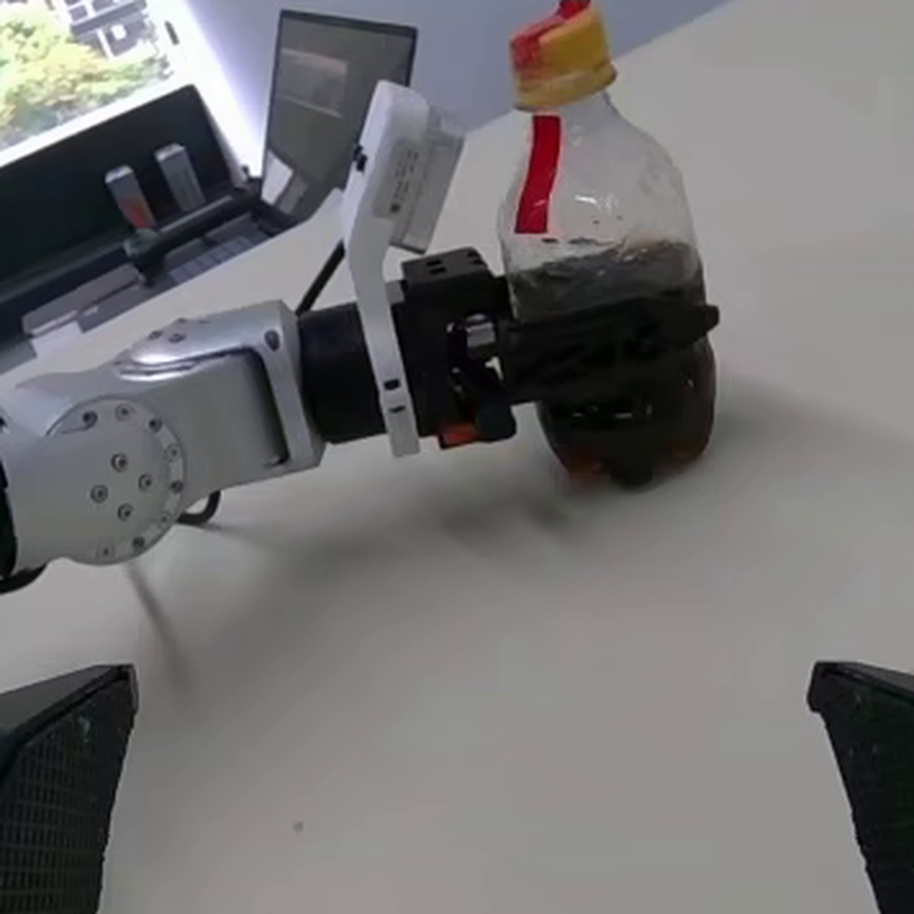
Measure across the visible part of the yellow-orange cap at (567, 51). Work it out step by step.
Physical size ≈ 2.8 cm
Endpoints: (511, 63), (606, 43)
Apparent size = √((606 − 511)² + (63 − 43)²) = 97 px
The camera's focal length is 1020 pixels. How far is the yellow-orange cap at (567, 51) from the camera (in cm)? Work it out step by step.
Distance from the camera = focal length × physical size ÷ apparent size = 1020 × 2.8 ÷ 97 = 29.4 cm
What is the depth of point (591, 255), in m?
0.33
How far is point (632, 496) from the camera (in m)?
0.37
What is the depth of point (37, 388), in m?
0.33
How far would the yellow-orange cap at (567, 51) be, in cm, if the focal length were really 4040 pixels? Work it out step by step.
Distance from the camera = focal length × physical size ÷ apparent size = 4040 × 2.8 ÷ 97 = 116.6 cm
